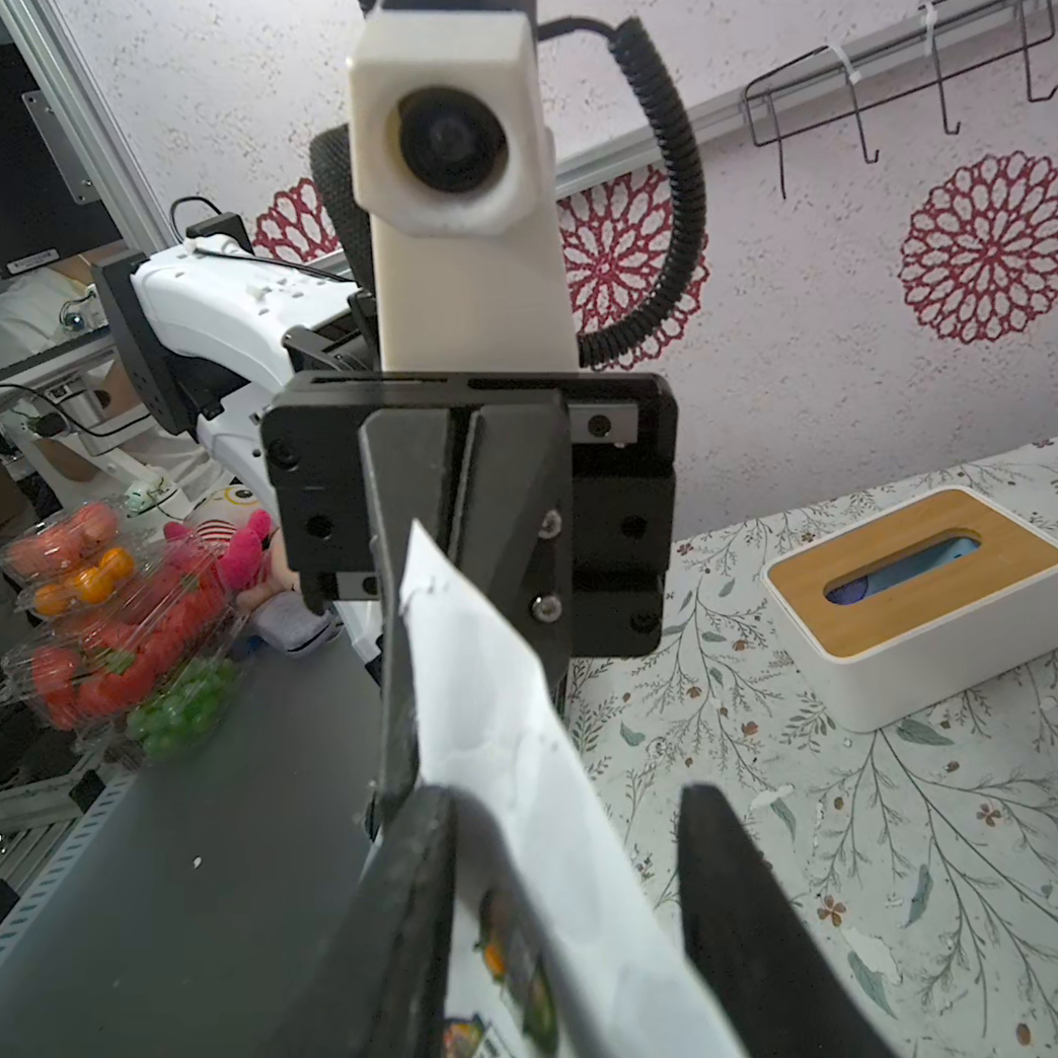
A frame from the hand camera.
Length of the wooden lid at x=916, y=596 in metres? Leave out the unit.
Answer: 0.170
